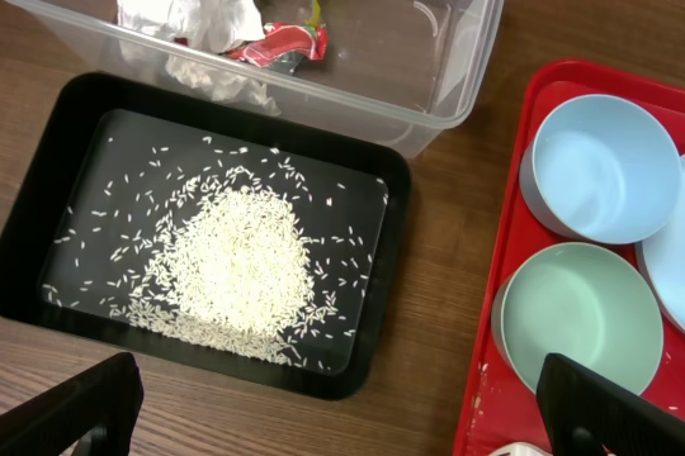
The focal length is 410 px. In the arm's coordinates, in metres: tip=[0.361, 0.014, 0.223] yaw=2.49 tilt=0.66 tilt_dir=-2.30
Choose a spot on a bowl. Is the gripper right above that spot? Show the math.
Bowl: at (600, 165)
Where the gripper would land: (322, 330)
Offset right in the picture ~ 0.242 m
Offset up in the picture ~ 0.144 m
Picture right, in the arm's axes = (cos(yaw), sin(yaw)) = (cos(2.49), sin(2.49)) = (-0.795, 0.606)
Picture up, in the arm's axes = (-sin(yaw), cos(yaw)) = (-0.606, -0.795)
Move = offset right * picture right + offset up * picture up = 0.242 * (-0.795, 0.606) + 0.144 * (-0.606, -0.795) = (-0.280, 0.032) m
Goal = tip + move = (0.361, 0.014) + (-0.280, 0.032) = (0.081, 0.046) m
Distance to move = sqrt((-0.280)**2 + 0.032**2) = 0.282 m
Lined up (within 0.02 m)? 0.282 >= 0.02, so no
